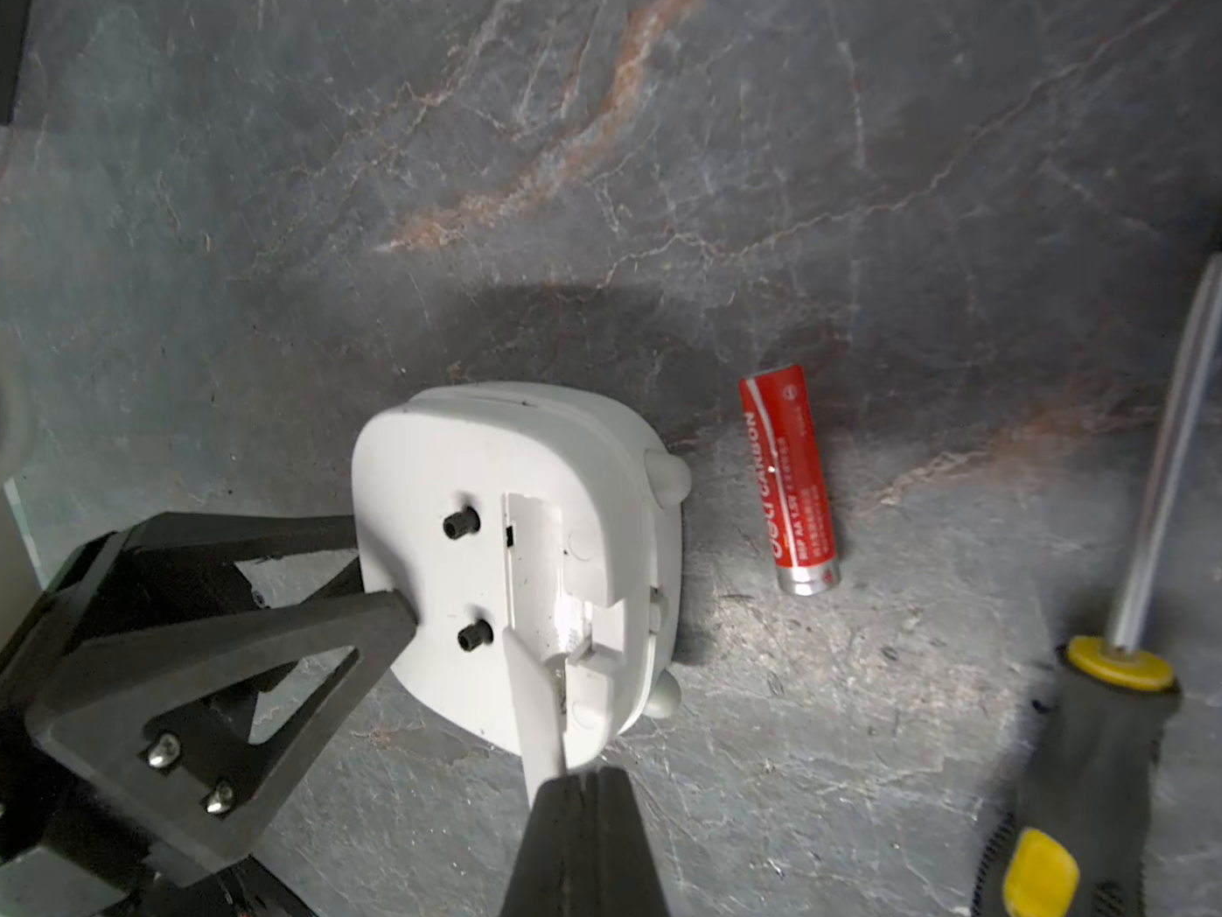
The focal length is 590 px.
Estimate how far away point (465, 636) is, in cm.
15.1
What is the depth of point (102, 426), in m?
0.356
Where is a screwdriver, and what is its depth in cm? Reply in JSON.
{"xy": [1057, 890], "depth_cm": 11.1}
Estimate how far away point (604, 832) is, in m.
0.078
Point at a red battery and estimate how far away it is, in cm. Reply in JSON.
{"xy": [771, 394], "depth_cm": 12.4}
